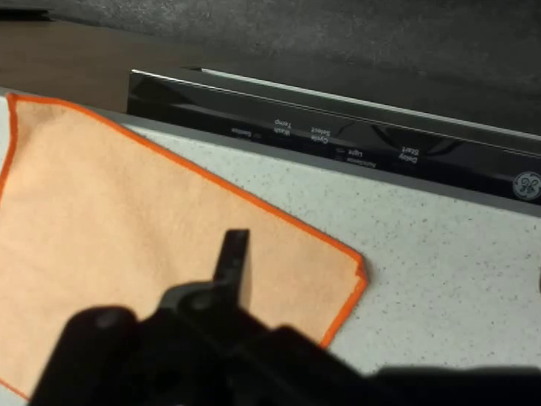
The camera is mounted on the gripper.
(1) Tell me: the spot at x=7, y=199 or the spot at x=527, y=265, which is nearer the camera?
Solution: The spot at x=527, y=265.
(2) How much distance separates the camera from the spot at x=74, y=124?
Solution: 39.1 cm.
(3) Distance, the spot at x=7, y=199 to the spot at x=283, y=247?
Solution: 22.4 cm.
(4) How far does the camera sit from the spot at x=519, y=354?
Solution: 35.4 cm.
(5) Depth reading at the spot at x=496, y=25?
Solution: 106.7 cm.
